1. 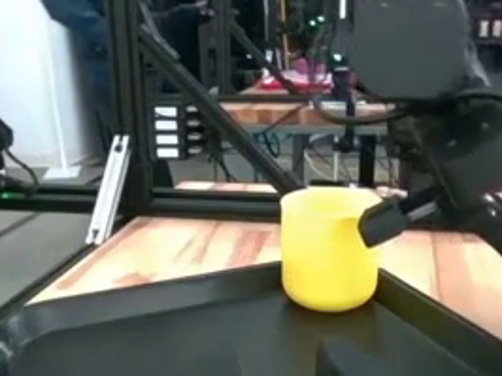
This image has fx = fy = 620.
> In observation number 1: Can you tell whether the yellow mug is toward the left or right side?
Right
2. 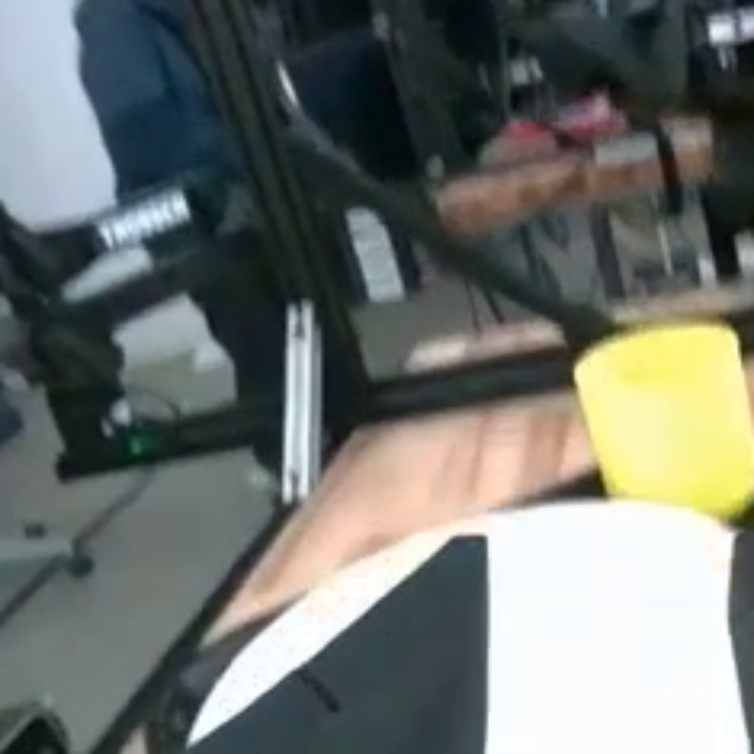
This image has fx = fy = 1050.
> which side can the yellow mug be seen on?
Right
